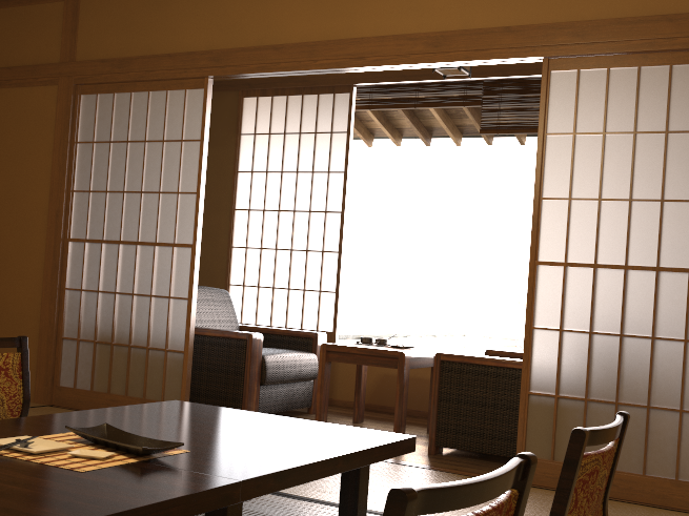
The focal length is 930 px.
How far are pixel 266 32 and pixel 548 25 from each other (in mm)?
1547

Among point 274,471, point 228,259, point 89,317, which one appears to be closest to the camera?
point 274,471

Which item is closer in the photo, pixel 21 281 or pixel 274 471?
pixel 274 471

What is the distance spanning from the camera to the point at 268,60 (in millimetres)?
4957

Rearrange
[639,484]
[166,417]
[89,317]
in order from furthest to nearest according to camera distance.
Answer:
[89,317]
[639,484]
[166,417]

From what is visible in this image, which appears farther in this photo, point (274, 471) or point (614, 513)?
point (614, 513)

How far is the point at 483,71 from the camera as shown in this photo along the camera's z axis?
6172 mm

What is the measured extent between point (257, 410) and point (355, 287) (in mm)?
8069

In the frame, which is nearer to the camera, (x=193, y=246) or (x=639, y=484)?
(x=639, y=484)

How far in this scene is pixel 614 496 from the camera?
399cm

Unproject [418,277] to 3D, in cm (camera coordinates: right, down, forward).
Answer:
(103, 28, 1298)

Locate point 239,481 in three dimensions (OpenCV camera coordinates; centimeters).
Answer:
(-24, 52, 215)

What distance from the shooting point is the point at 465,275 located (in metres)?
12.6

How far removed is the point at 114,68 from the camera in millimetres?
5480

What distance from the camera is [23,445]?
92.2 inches

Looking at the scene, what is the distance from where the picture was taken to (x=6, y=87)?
592cm

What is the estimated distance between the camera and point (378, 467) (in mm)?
4341

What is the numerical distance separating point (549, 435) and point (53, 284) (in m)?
3.52

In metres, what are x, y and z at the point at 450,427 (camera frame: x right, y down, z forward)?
(0.54, 0.86, 4.72)

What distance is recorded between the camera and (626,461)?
6.43 metres

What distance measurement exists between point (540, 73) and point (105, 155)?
4.85 metres

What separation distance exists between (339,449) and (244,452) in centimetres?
30

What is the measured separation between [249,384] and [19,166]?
203 centimetres
